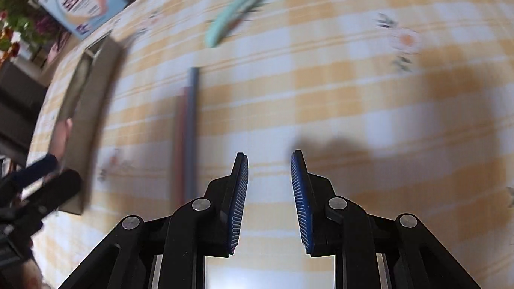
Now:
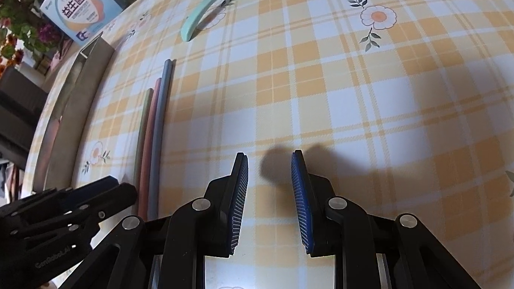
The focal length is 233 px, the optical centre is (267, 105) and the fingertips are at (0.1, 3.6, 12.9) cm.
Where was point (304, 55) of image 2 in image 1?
[336, 74]
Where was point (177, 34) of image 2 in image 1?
[198, 38]
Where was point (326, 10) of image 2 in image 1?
[356, 28]
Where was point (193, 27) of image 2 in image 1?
[219, 33]
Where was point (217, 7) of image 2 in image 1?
[242, 13]
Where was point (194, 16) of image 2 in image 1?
[219, 21]
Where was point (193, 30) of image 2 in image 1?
[218, 36]
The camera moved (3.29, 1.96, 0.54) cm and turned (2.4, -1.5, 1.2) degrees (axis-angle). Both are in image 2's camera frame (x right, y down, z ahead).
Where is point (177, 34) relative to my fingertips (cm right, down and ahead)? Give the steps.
Match in image 1: (198, 38)
Lens distortion: too large to triangulate
Depth by eye ≈ 25.8 cm
Right of the camera ≈ -10.9 cm
Down from the camera ≈ -8.6 cm
From the fingertips = (right, down, depth) - fingertips = (-10.9, -8.6, 25.8) - (0.1, 3.6, 12.9) = (-11.0, -12.2, 12.9) cm
Would the fingertips close on that exact spot? no
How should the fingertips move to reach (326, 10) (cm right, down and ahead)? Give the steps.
Match in image 1: (356, 28)
Lens distortion: too large to triangulate
Depth by eye ≈ 18.5 cm
Right of the camera ≈ 5.1 cm
Down from the camera ≈ -8.3 cm
From the fingertips = (right, down, depth) - fingertips = (5.1, -8.3, 18.5) - (0.1, 3.6, 12.9) = (5.0, -11.9, 5.6) cm
Would the fingertips close on that exact spot? no
